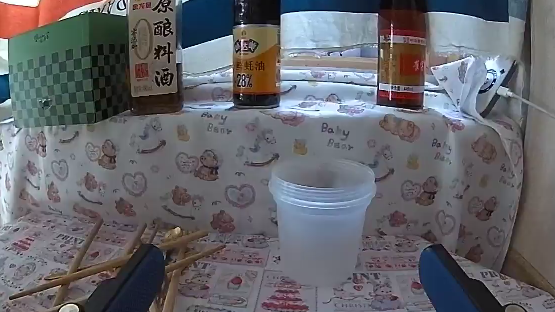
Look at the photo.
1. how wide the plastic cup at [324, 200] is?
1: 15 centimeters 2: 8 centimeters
2
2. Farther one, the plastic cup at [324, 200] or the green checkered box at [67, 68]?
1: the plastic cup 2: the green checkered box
2
